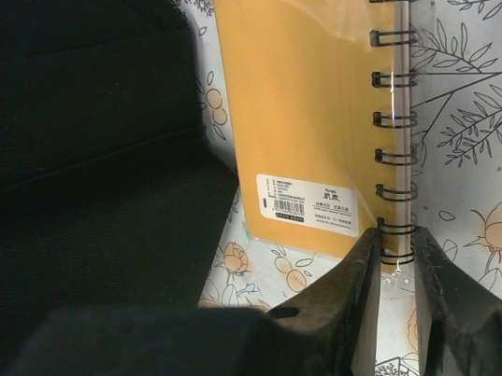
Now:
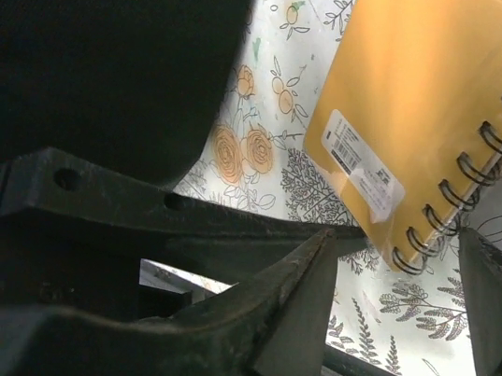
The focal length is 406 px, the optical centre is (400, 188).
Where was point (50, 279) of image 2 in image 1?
out of view
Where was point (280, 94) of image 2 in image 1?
[288, 274]
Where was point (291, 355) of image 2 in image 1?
on the gripper
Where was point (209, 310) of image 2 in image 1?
on the gripper
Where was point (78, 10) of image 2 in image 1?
[65, 278]
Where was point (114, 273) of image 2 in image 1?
out of view
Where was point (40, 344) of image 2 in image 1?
on the gripper
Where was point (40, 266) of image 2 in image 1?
out of view
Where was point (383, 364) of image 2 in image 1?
out of view
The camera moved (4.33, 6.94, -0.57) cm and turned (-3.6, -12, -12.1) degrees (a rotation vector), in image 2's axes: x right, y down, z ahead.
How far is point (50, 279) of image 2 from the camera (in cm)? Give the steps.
Same point in image 1: out of view, so can't triangulate
Depth by eye: about 12.1 cm
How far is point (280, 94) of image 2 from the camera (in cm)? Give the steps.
Same point in image 1: (288, 274)
Lens distortion: small
Without the rotation = (288, 274) rotated by (3.6, 12, 12.1) degrees = (364, 230)
Disparity in y = 230 - 94 = 136 px
Pixels from centre = 230 - 188 = 42 px
Depth = (focal length * move down - pixels from centre * move ahead) / disparity = (406 * 6.94 - 42 * (-0.57)) / 136 = (2817.64 - (-23.94)) / 136 = 2841.58 / 136 = 20.9 cm
